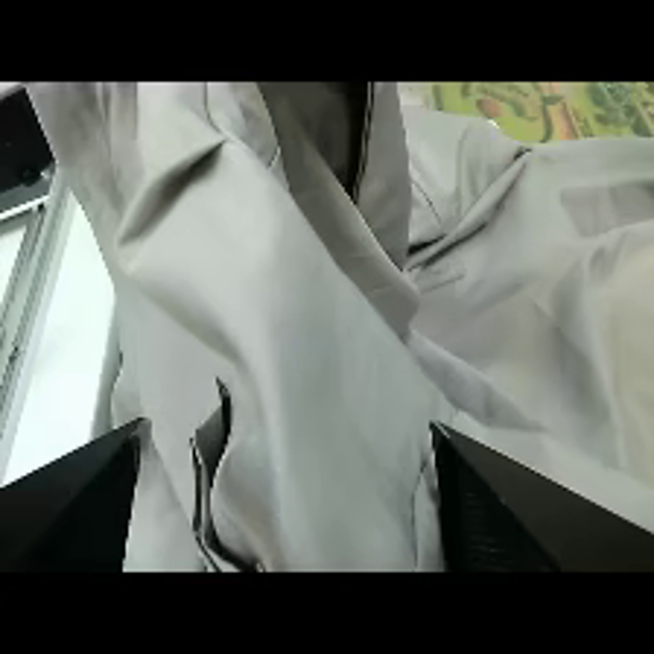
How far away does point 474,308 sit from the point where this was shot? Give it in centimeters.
About 39.9 centimeters
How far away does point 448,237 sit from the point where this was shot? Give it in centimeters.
About 43.7 centimeters
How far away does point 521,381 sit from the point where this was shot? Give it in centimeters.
About 35.4 centimeters
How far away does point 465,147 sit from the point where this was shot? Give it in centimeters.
About 44.6 centimeters
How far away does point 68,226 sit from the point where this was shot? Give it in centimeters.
About 63.0 centimeters
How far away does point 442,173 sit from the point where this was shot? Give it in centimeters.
About 44.0 centimeters
